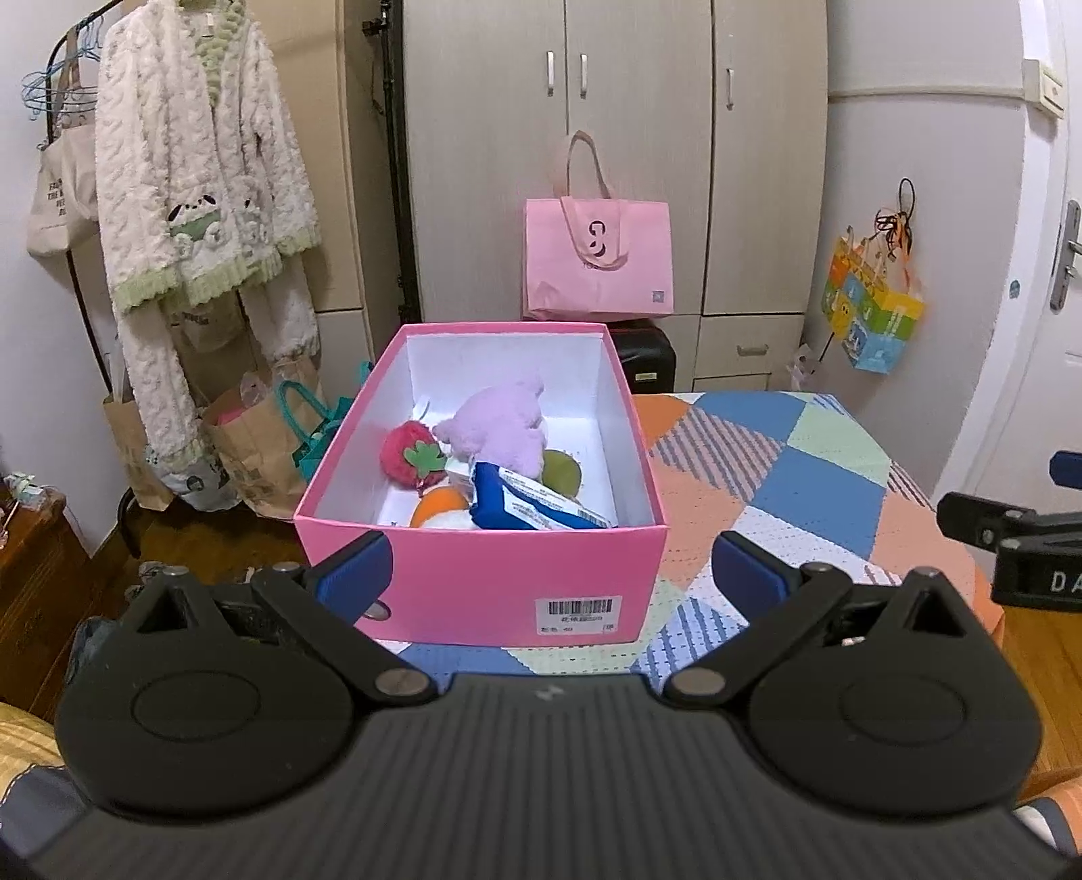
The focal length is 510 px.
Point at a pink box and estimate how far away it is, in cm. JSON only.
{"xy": [460, 587], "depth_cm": 27.2}
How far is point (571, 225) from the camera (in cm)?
102.6
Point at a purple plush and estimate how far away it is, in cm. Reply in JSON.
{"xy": [494, 429], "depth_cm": 38.4}
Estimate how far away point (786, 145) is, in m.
1.046
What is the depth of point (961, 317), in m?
0.705
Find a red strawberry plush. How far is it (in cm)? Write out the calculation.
Position in the image: (411, 456)
Endpoints: (385, 473), (438, 443)
Apparent size = √((438 - 385)² + (473 - 443)²) = 61 px
Real size ≈ 5.3 cm
Depth = focal length · real size / apparent size = 510 · 5.3 / 61 = 44.3 cm
